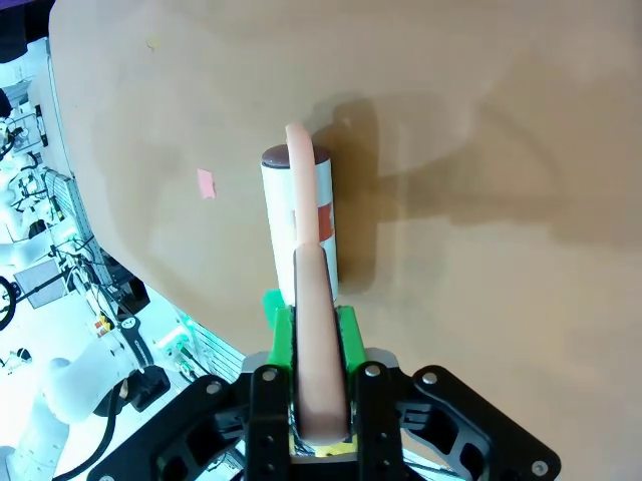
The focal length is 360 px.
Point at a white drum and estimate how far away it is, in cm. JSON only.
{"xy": [280, 218], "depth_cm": 21.4}
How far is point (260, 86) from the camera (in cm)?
23.7
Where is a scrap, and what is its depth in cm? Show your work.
Location: (207, 182)
Edge pixels: (204, 169), (209, 198)
Span in pixels = √((209 - 204)² + (198 - 169)²) = 29 px
Real span ≈ 2.9 cm
Depth = focal length · real span / span in pixels = 360 · 2.9 / 29 = 36.0 cm
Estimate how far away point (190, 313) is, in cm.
51.9
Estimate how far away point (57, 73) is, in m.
0.576
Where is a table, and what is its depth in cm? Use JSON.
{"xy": [482, 200], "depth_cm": 17.1}
